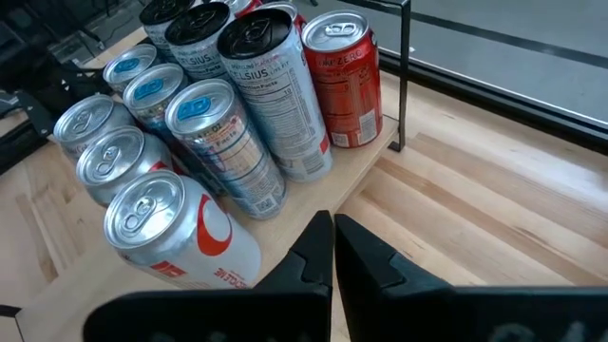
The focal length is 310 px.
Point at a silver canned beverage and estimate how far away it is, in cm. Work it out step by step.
Pixel: (174, 236)
Endpoints: (165, 279), (205, 190)
Size in pixels = √((205 - 165)² + (279 - 190)²) = 98 px
True size ≈ 6.2 cm
Distance = focal length × true size / size in pixels = 310 × 6.2 / 98 = 19.6 cm
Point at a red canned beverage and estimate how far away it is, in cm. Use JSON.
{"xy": [338, 38], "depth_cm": 23.9}
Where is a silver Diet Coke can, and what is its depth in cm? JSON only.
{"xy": [127, 153], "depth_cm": 21.9}
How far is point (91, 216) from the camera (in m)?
0.426
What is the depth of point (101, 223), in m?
0.414
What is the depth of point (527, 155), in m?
0.326
